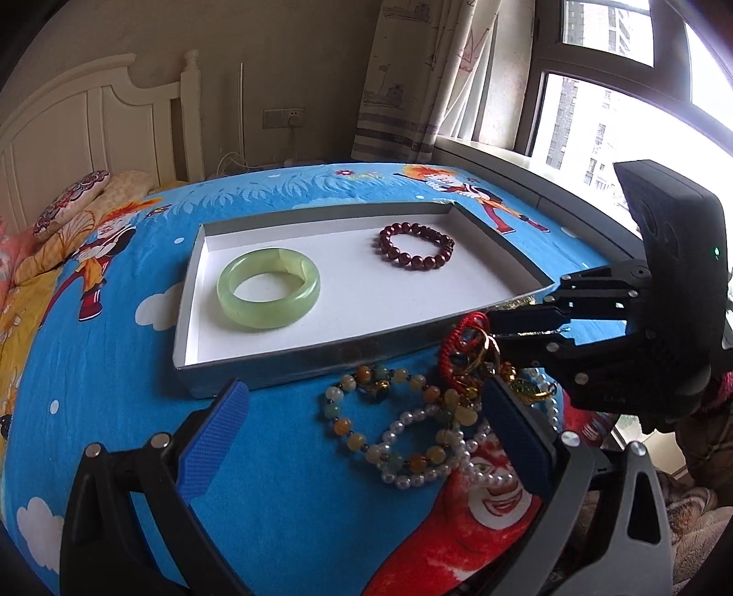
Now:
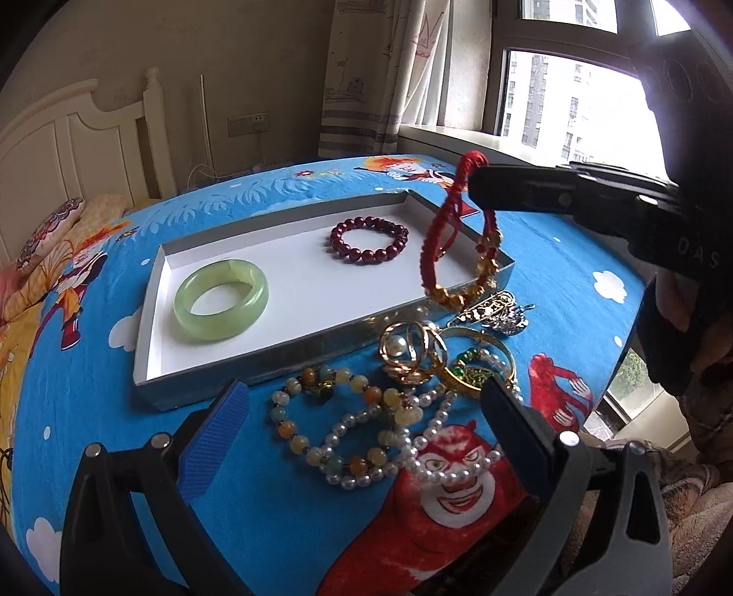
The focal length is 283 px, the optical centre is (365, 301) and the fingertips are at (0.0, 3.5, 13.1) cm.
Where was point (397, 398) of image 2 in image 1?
[457, 398]
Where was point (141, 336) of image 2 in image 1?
[182, 316]
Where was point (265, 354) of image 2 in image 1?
[320, 349]
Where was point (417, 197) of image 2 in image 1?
[461, 210]
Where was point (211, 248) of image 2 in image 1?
[253, 235]
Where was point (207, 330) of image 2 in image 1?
[255, 318]
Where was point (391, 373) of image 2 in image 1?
[447, 376]
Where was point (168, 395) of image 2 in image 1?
[208, 382]
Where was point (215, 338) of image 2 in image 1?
[262, 327]
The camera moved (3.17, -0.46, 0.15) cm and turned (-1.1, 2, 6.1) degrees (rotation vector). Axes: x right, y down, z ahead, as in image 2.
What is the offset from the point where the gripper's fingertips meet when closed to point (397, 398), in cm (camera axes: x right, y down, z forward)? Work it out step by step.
Same point in image 1: (457, 398)
Lens distortion: too large to triangulate
Depth ~ 13.9 cm
Right of the camera ~ 1.7 cm
Down from the camera ~ 4.9 cm
Offset = (right, down, depth) - fingertips = (1.7, 4.9, 13.9) - (0.0, 3.5, 13.1) = (1.7, 1.4, 0.8) cm
Would closing now pinch that exact spot? maybe
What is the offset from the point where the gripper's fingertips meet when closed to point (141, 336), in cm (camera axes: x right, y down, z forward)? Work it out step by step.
Same point in image 1: (182, 316)
Lens distortion: too large to triangulate
Depth ~ 14.1 cm
Right of the camera ~ -14.6 cm
Down from the camera ~ 2.3 cm
Offset = (right, down, depth) - fingertips = (-14.6, 2.3, 14.1) - (0.0, 3.5, 13.1) = (-14.6, -1.2, 1.0) cm
Would closing now pinch that exact spot? no
